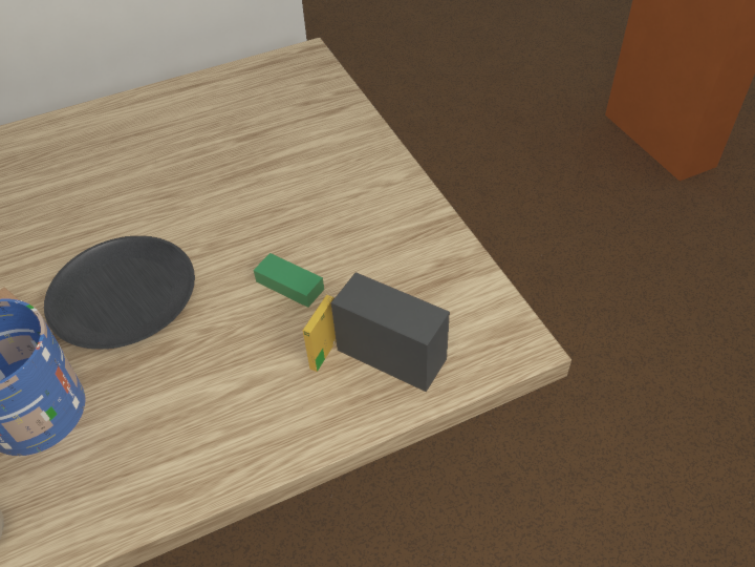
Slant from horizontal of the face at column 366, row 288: 0 deg
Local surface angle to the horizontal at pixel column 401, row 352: 90 deg
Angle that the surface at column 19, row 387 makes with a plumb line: 0 deg
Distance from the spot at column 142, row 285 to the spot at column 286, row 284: 149mm
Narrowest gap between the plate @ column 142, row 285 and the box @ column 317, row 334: 139mm
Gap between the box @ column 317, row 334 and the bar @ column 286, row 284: 41mm
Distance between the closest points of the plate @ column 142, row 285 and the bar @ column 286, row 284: 58mm
